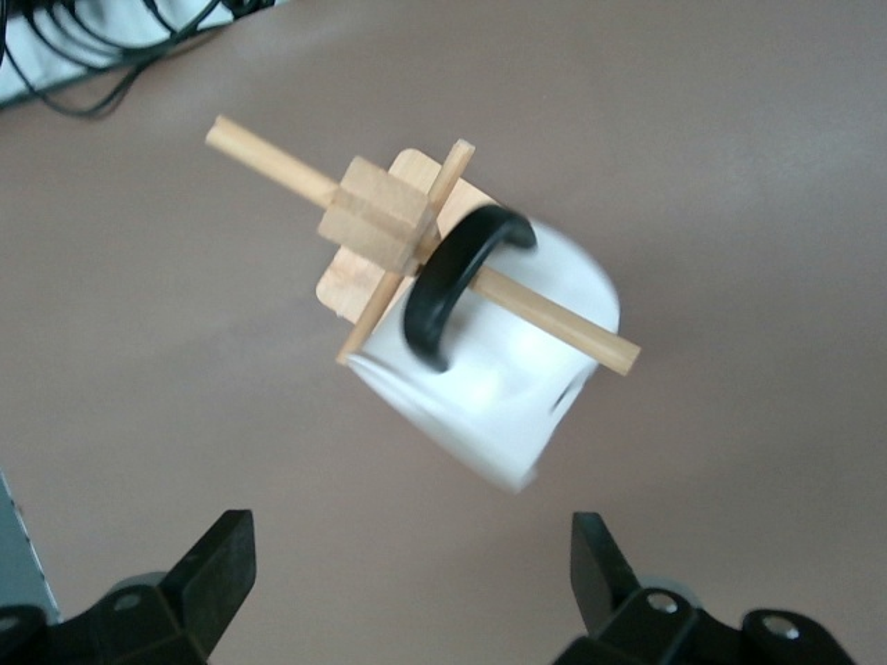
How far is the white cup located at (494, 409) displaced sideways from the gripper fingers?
Probably 29 millimetres to the right.
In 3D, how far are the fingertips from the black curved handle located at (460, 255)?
Close to 91 millimetres.
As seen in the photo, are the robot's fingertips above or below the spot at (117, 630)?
In the photo, the robot's fingertips are above the spot at (117, 630).
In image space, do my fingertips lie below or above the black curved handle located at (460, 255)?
The fingertips appear below the black curved handle located at (460, 255) in the 2D image.
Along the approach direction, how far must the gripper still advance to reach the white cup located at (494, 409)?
Approximately 54 millimetres.
